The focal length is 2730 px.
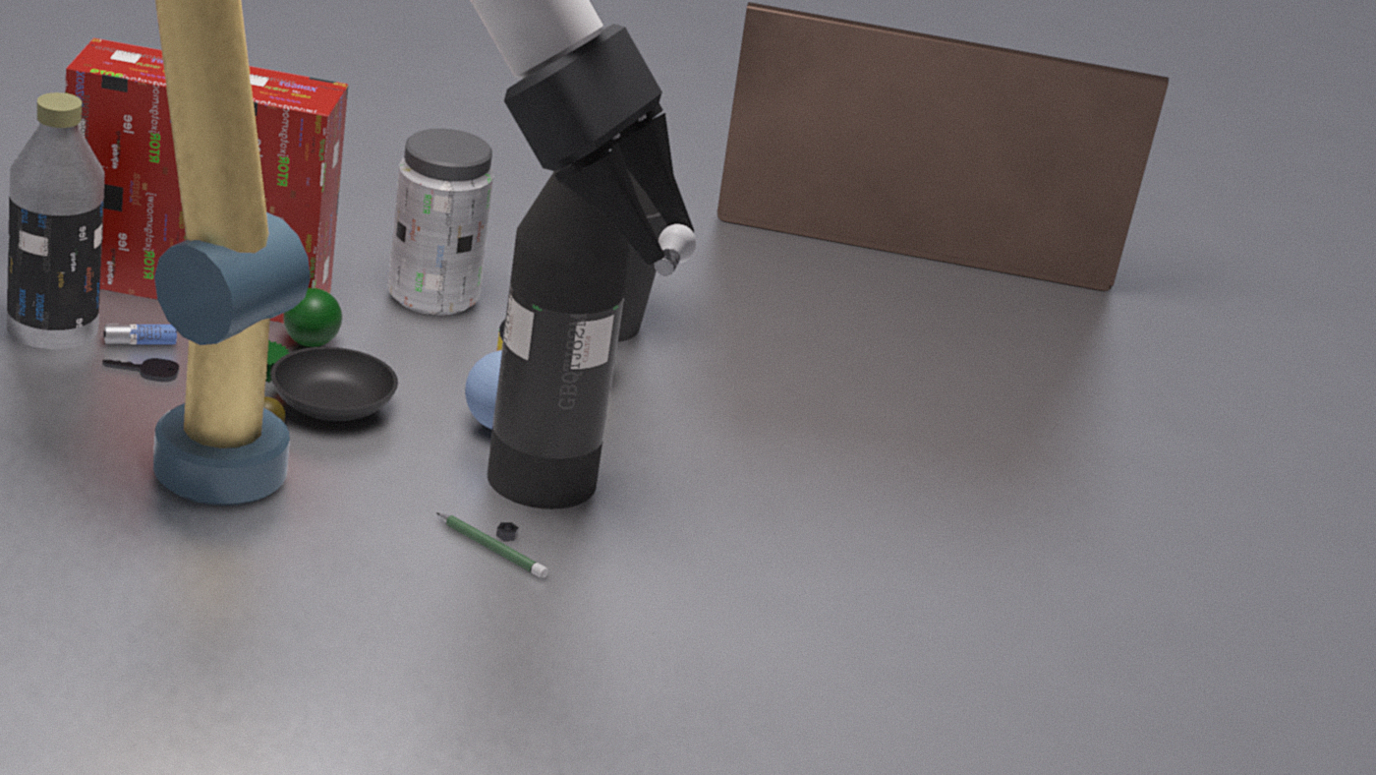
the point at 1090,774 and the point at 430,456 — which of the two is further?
the point at 430,456

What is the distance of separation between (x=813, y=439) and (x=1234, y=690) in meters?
0.37

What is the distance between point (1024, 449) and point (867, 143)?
1.073ft

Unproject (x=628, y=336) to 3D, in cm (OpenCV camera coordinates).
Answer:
(-4.5, -3.8, 207.3)

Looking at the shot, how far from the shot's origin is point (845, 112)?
2.19 metres

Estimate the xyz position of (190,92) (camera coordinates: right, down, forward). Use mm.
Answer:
(-308, -182, 1688)

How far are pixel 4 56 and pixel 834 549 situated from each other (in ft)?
3.12

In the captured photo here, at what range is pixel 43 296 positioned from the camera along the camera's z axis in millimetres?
1921

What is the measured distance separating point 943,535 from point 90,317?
24.58 inches

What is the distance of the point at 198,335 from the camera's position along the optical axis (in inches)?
68.54

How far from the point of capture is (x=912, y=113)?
2.18m

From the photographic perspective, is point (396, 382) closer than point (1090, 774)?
No

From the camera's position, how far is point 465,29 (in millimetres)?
2571

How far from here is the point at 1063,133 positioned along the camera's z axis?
2169 millimetres

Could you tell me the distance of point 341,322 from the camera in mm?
1991

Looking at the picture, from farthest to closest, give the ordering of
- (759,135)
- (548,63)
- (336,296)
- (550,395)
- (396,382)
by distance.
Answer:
(759,135) → (336,296) → (396,382) → (550,395) → (548,63)

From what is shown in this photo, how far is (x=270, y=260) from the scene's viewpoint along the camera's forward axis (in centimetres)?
174.1

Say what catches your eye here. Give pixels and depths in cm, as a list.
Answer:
- battery (140,334): 195.6 cm
- bottle (55,231): 189.7 cm
